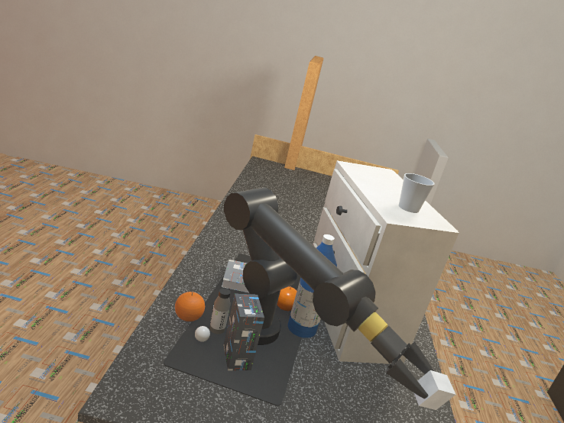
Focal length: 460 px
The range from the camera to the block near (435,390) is 928 mm.
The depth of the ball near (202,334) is 1194 mm.
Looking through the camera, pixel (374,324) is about 996 mm away.
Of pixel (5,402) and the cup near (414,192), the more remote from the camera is pixel (5,402).
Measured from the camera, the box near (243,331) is 1098 mm away.
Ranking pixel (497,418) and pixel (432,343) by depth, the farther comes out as pixel (497,418).
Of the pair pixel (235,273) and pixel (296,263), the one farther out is pixel (235,273).
